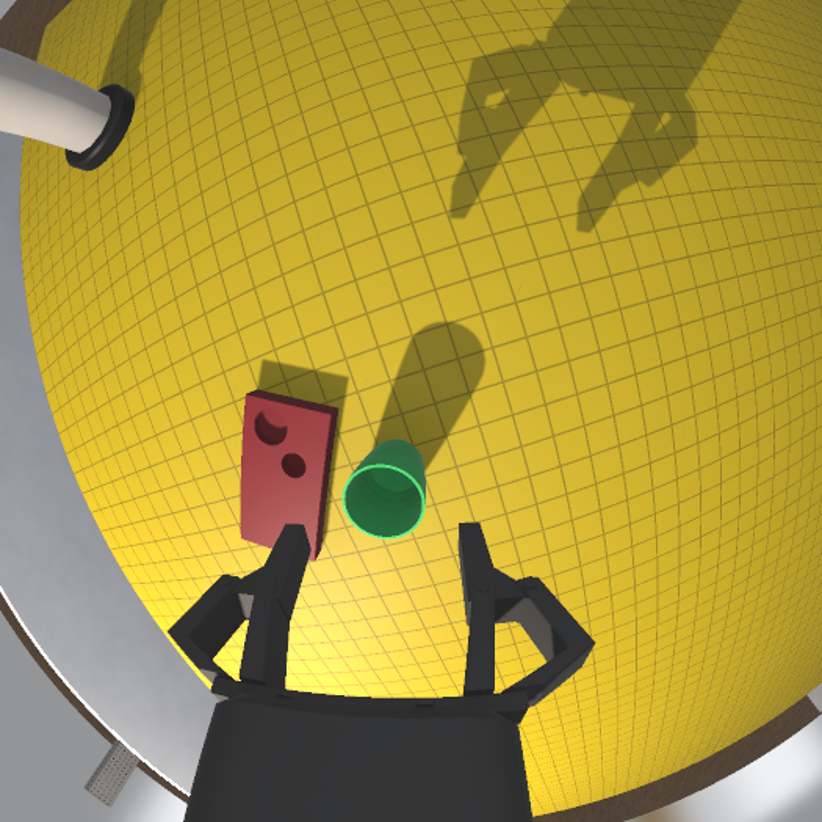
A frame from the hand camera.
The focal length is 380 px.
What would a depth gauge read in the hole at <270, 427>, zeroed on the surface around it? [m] Approx. 0.009 m.
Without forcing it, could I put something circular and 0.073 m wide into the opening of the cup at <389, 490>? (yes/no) No.
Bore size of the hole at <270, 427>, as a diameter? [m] Approx. 0.025 m.
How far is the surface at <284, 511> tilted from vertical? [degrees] Approx. 90 degrees.
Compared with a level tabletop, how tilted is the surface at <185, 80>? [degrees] Approx. 0 degrees.
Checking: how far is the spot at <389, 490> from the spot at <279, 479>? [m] Approx. 0.076 m.
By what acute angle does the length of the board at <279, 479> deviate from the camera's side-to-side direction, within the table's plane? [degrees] Approx. 79 degrees.
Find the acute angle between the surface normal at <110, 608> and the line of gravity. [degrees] Approx. 90 degrees.
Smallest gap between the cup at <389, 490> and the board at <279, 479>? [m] Approx. 0.024 m.
